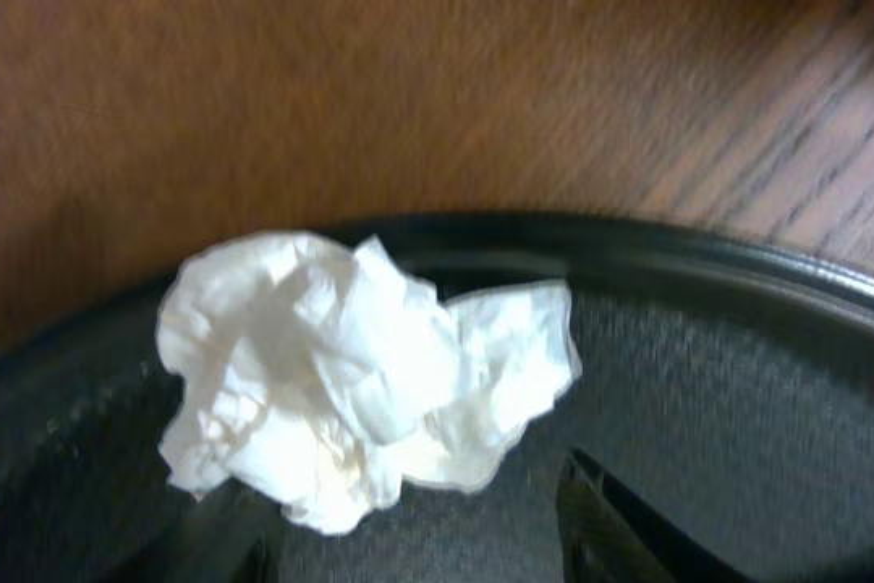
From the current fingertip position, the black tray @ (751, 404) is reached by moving 7.2 centimetres to the right, 0.1 centimetres up and 2.0 centimetres forward.
